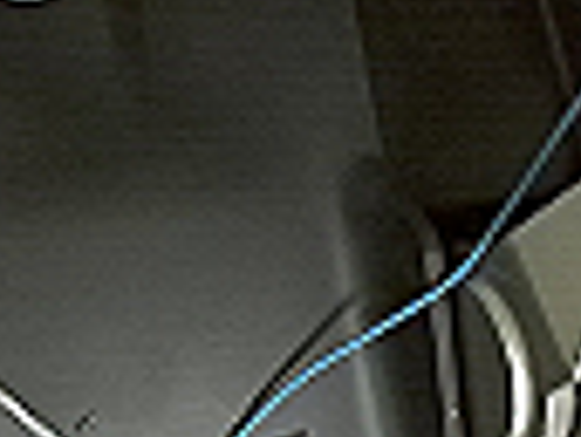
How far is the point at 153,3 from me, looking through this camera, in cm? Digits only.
33.6
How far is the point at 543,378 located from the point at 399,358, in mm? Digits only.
80
